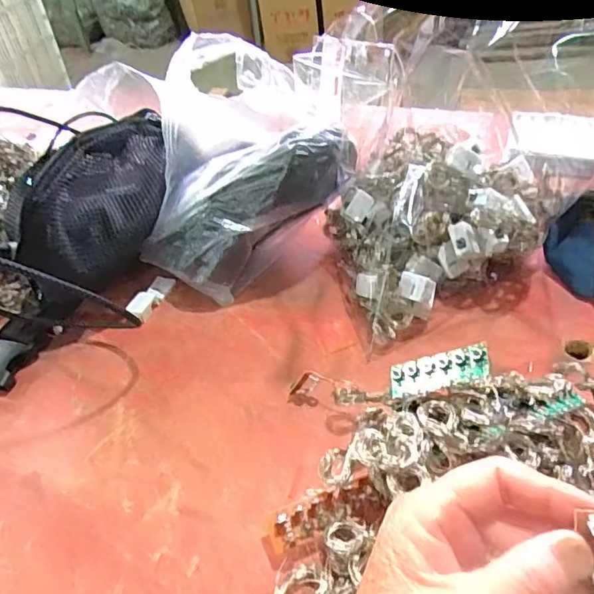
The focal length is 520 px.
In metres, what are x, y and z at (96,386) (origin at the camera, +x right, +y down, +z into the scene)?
(-0.153, 0.068, 0.399)

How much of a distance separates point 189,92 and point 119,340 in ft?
0.69

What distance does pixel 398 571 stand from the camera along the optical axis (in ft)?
0.64

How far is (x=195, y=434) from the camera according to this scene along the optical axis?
356 millimetres

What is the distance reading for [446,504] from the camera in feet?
0.68

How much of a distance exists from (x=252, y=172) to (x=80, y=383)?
211mm

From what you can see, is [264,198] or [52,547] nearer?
[52,547]

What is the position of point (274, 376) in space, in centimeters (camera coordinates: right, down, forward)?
(-1.6, 5.9, 38.7)

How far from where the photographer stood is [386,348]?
39.3 centimetres

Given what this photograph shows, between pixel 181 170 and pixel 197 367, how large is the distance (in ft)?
0.54

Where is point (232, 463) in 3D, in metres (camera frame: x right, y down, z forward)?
(-0.042, 0.108, 0.338)

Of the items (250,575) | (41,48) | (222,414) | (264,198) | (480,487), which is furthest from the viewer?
(41,48)

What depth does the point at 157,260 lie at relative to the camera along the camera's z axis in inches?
18.31

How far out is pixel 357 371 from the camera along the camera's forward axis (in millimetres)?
386

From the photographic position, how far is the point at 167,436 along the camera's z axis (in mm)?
358

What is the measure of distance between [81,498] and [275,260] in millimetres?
245

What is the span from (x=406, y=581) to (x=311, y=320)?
0.25 metres

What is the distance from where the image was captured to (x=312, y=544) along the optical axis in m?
0.28

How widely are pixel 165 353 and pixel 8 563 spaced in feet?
0.56

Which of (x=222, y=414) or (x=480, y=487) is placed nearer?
(x=480, y=487)

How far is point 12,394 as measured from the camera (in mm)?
405

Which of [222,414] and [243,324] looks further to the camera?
[243,324]

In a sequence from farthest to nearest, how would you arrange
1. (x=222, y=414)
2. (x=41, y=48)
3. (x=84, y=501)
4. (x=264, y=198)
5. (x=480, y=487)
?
(x=41, y=48) → (x=264, y=198) → (x=222, y=414) → (x=84, y=501) → (x=480, y=487)
